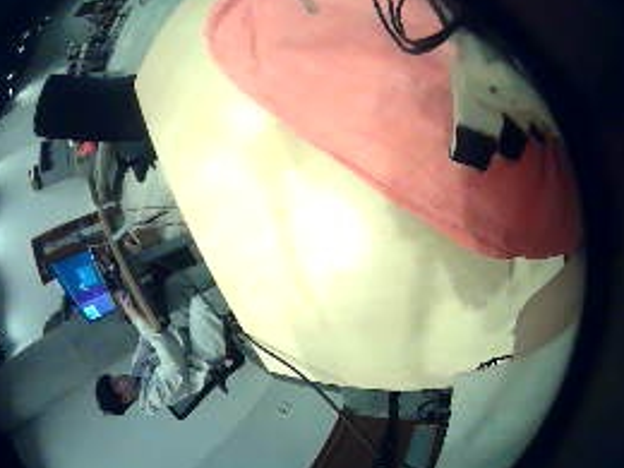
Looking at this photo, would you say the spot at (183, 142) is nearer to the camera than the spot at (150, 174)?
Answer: yes
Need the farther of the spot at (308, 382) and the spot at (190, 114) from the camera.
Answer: the spot at (308, 382)
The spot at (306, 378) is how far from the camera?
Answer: 9.6 in
